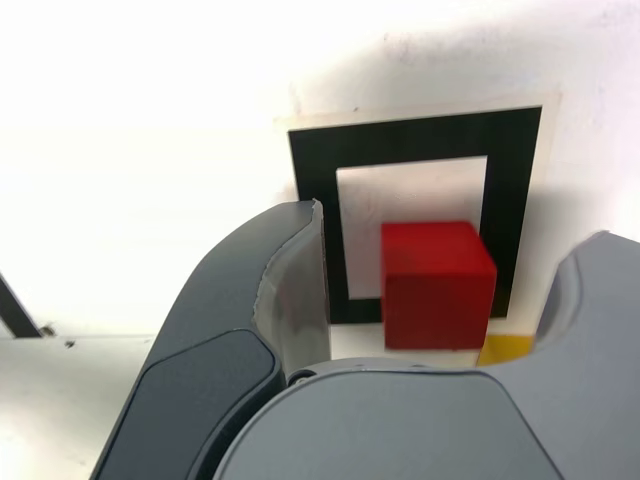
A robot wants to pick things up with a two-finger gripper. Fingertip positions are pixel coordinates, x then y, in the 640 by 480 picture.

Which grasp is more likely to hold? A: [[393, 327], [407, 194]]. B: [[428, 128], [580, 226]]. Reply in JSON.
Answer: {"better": "A", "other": "misses"}

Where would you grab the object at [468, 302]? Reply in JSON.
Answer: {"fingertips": [[342, 275], [509, 274]]}

